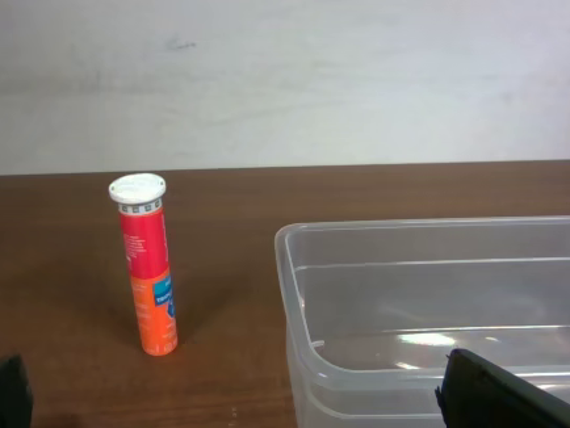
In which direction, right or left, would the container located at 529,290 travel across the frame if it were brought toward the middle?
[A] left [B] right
A
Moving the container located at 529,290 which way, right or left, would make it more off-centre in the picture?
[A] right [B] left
A
